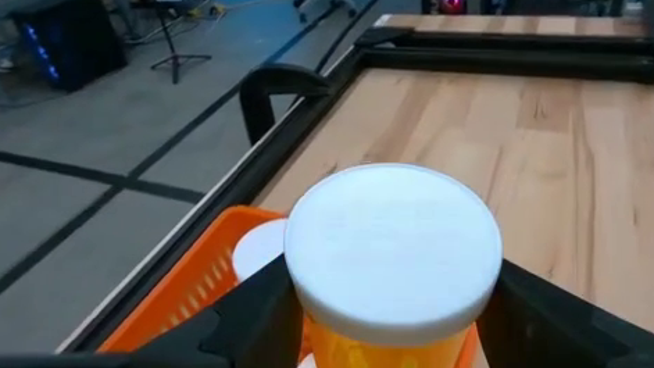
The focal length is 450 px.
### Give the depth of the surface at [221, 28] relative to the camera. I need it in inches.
Estimated at 135.7 inches.

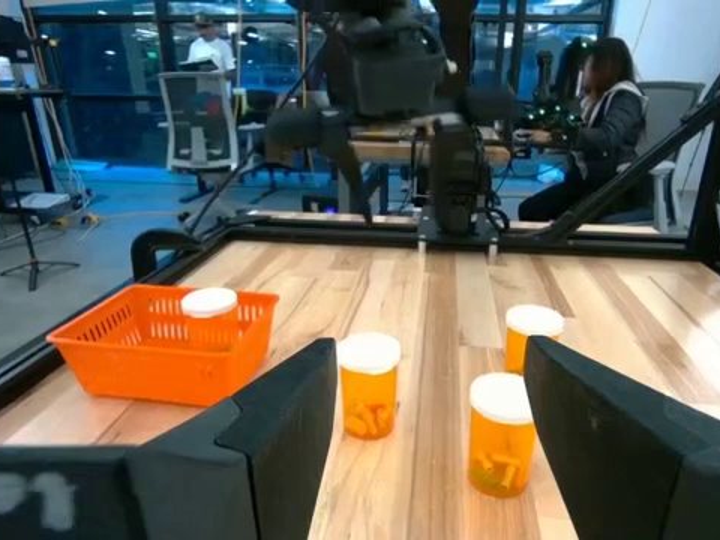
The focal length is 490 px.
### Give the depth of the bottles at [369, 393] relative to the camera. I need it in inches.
Estimated at 13.2 inches.

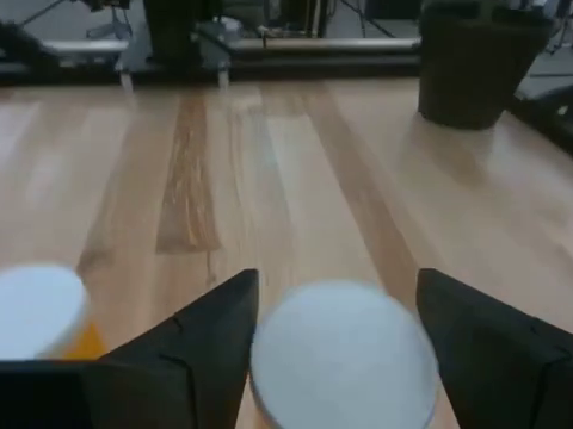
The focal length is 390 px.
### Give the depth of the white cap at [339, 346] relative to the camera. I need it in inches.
Estimated at 3.4 inches.

